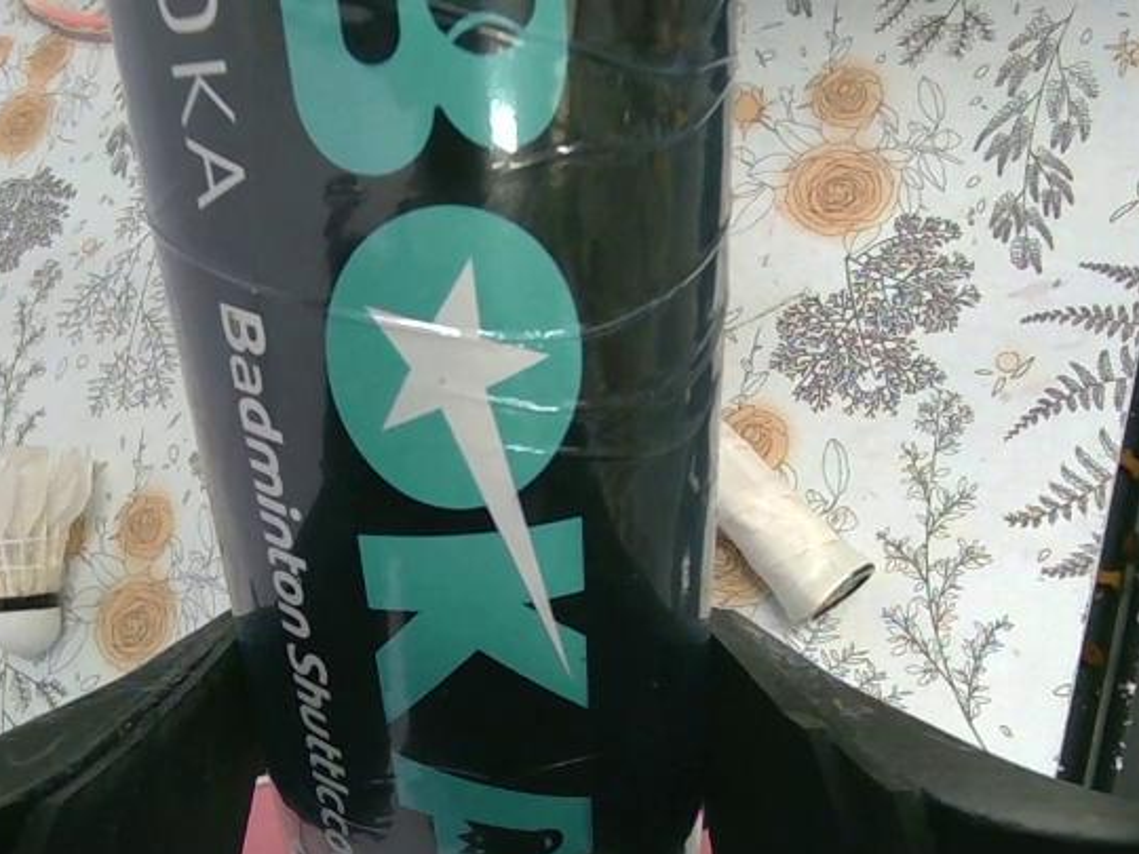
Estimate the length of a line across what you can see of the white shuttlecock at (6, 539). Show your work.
Actual span ≈ 8.0 cm
Endpoints: (6, 450), (6, 648)
Apparent span = 648 - 450 = 198 px
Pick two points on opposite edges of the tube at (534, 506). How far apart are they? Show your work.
Actual span ≈ 5.6 cm
Endpoints: (214, 506), (711, 506)
Apparent span = 711 - 214 = 497 px
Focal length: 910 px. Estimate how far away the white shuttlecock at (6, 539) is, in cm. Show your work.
Distance from the camera = focal length · actual span / apparent span = 910 · 8.0 / 198 = 36.8 cm
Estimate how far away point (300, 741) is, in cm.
10.9
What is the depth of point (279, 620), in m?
0.102
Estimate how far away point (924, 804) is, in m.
0.070
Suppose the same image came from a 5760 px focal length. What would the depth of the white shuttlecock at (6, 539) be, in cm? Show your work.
Distance from the camera = focal length · actual span / apparent span = 5760 · 8.0 / 198 = 232.7 cm
